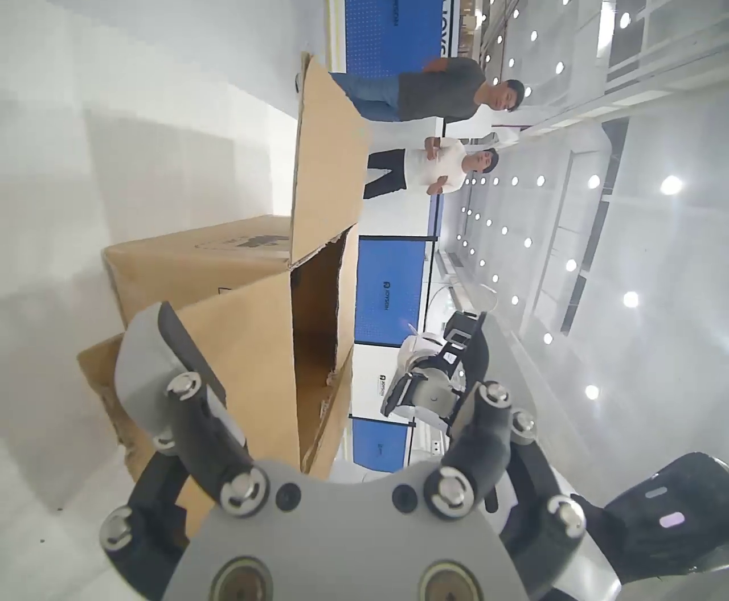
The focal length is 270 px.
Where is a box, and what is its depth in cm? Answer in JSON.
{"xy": [262, 293], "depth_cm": 16.4}
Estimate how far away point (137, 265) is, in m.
0.20
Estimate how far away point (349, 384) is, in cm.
52.1
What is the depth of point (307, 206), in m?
0.18
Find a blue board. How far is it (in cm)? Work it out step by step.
Pixel: (390, 36)
Edges: (345, 38), (440, 38)
Size in pixels = 440 − 345 = 95 px
Physical size ≈ 85.0 cm
Depth = focal length × physical size ÷ size in pixels = 270 × 85.0 ÷ 95 = 241.6 cm
